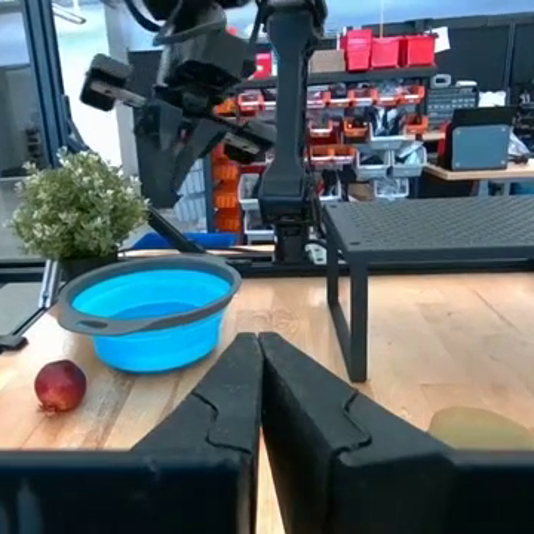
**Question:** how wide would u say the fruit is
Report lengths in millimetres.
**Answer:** For the fruit, the width is 44 mm.

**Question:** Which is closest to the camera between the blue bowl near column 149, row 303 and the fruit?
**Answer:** Of the blue bowl near column 149, row 303 and the fruit, the shallower in depth is the fruit.

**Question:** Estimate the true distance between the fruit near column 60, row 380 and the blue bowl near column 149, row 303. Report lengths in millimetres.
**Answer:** A string stretched from the fruit near column 60, row 380 to the blue bowl near column 149, row 303 would measure 187 mm.

